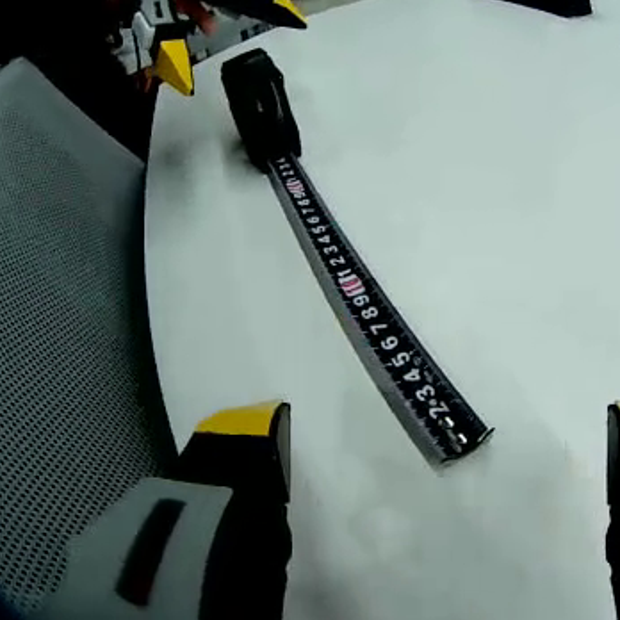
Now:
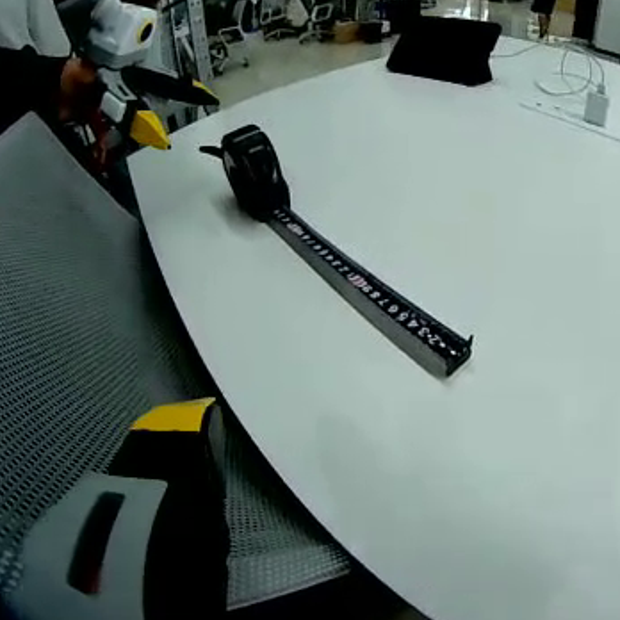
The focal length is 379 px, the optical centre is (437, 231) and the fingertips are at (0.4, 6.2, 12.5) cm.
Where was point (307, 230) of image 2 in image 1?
[311, 189]
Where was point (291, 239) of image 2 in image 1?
[288, 200]
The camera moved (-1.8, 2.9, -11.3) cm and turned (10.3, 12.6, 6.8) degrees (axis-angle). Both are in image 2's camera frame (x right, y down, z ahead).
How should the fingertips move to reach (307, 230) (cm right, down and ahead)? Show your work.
Same point in image 1: (311, 189)
Lens distortion: small
With the camera's turn undone = (311, 189) rotated by (-10.3, -12.6, -6.8) degrees = (209, 279)
Shift in x = 209 - 307 = -98 px
Pixels from centre = 209 - 437 = -228 px
Depth = (focal length * move right - pixels from centre * move ahead) / shift = (379 * (-1.8) - (-228) * (-11.3)) / (-98) = (-682.2 - 2576.4) / (-98) = -3258.6 / (-98) = 33.3 cm
Right of the camera ≈ -11.9 cm
Down from the camera ≈ -0.1 cm
From the fingertips = (right, down, depth) - fingertips = (-11.9, -0.1, 33.3) - (0.4, 6.2, 12.5) = (-12.3, -6.3, 20.8) cm
Between the fingers? no
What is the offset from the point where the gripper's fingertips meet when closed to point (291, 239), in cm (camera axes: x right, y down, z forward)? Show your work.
Same point in image 1: (288, 200)
Lens distortion: small
With the camera's turn undone = (288, 200) rotated by (-10.3, -12.6, -6.8) degrees = (181, 295)
Shift in x = 181 - 291 = -110 px
Pixels from centre = 181 - 437 = -256 px
Depth = (focal length * move right - pixels from centre * move ahead) / shift = (379 * (-1.8) - (-256) * (-11.3)) / (-110) = (-682.2 - 2892.8) / (-110) = -3575 / (-110) = 32.5 cm
Right of the camera ≈ -13.2 cm
Down from the camera ≈ 0.7 cm
From the fingertips = (right, down, depth) - fingertips = (-13.2, 0.7, 32.5) - (0.4, 6.2, 12.5) = (-13.6, -5.5, 20.0) cm
Between the fingers? no
